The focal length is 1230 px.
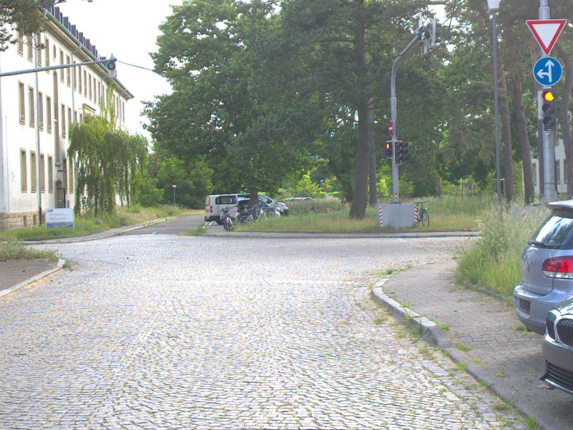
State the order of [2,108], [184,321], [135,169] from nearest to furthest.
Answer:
[184,321], [2,108], [135,169]

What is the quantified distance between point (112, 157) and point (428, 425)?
70014 millimetres

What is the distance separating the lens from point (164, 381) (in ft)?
33.6

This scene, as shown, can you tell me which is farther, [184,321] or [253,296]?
[253,296]

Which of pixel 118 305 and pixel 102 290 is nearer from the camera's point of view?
pixel 118 305

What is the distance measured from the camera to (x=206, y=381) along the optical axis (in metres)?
10.3

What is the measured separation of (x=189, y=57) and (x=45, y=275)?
43.4 meters

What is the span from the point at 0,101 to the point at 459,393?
5070cm

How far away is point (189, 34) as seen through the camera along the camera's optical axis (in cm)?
6646

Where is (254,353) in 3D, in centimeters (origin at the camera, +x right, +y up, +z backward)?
(-32, -136, -1211)

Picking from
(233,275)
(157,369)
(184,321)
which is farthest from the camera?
(233,275)

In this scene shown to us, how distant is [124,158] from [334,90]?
26.9m

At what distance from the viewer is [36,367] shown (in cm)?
1139

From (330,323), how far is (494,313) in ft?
6.44

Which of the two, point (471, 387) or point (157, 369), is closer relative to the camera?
point (471, 387)

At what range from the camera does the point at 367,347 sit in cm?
1257

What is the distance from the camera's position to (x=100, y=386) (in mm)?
10081

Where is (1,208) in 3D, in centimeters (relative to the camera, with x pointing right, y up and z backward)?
(-1347, 33, -5790)

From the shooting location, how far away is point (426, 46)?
151 feet

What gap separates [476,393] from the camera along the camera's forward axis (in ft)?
32.3

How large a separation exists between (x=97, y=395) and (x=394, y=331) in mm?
5390

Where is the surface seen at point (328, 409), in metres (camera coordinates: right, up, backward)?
(0.31, -1.40, -8.90)

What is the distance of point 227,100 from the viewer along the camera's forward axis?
6929 cm
